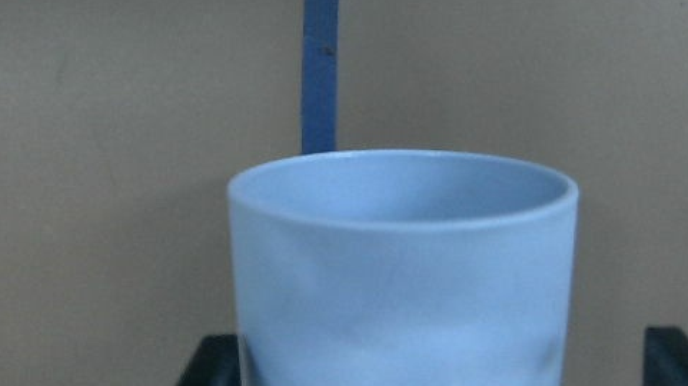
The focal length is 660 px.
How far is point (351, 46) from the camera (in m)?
0.195
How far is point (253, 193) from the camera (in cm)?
18.7
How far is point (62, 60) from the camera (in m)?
0.191
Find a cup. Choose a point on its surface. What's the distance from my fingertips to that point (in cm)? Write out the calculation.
Where the fingertips would meet: at (437, 347), depth ≈ 16.0 cm
Cup: at (405, 276), depth ≈ 14.0 cm
Forward = object depth − fingertip depth = 14.0 − 16.0 = -2.0 cm
Right of the fingertips ≈ -0.8 cm
Down from the fingertips ≈ -2.2 cm
Total distance = √(forward² + right² + down²) = √((-2.0)² + (-0.8)² + (-2.2)²) = 3.1 cm
